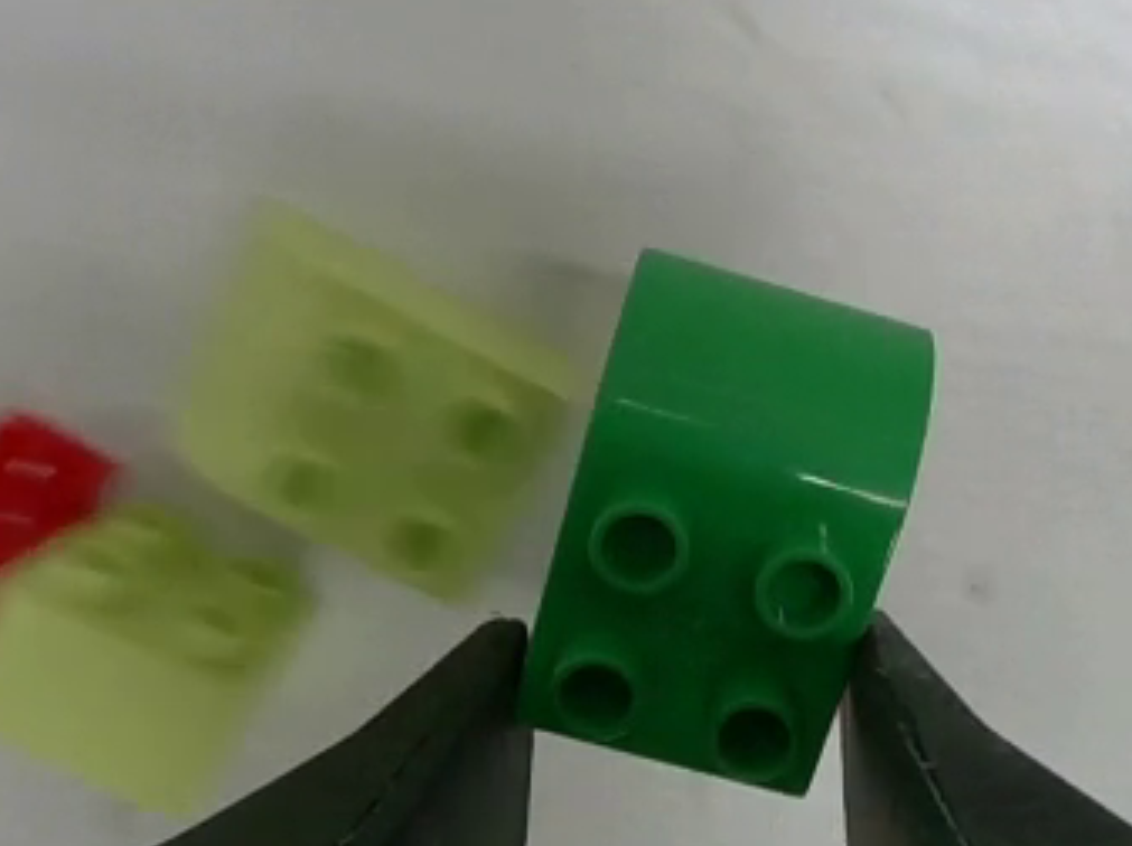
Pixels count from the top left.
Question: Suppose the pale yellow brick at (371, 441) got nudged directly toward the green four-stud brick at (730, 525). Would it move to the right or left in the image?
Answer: right

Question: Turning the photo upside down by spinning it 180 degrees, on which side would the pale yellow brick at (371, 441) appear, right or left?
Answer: right

